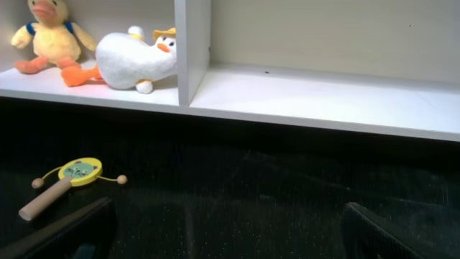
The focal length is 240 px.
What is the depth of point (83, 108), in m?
0.472
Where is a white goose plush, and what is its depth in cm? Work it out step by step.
Pixel: (134, 64)
Edge pixels: (118, 88), (120, 33)
Size in the image = sqrt((120 - 118)^2 + (88 - 33)^2) = 55 px
Real size ≈ 7.6 cm
Distance from the camera = focal length * real size / size in the image = 240 * 7.6 / 55 = 33.2 cm
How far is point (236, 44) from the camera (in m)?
0.448
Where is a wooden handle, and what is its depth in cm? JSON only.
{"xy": [37, 205], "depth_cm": 25.5}
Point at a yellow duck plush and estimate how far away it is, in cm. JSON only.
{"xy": [53, 32], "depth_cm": 37.6}
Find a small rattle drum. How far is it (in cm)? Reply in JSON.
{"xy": [80, 172], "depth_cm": 30.5}
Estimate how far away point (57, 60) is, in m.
0.390
